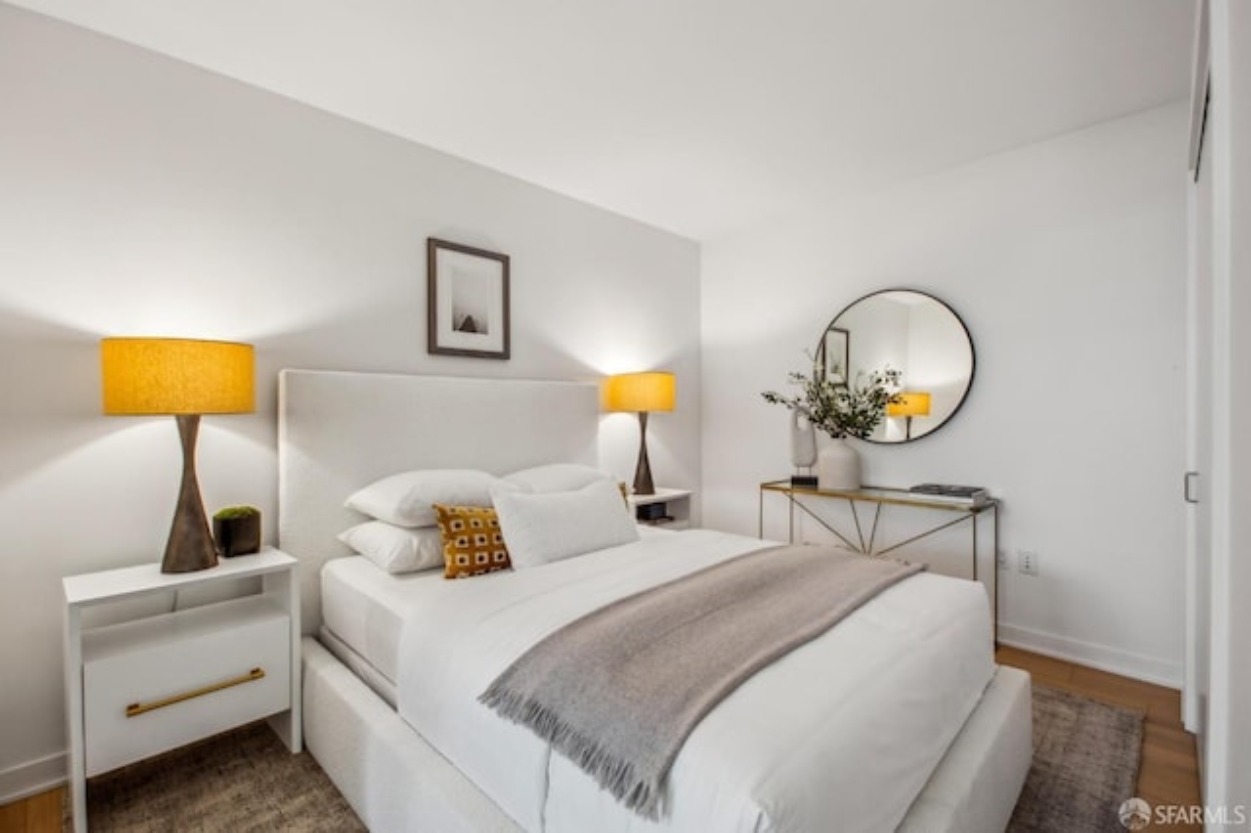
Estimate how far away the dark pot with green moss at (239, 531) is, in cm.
210.5
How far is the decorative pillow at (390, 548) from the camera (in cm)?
224.8
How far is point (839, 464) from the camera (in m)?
3.332
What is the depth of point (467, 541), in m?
2.205
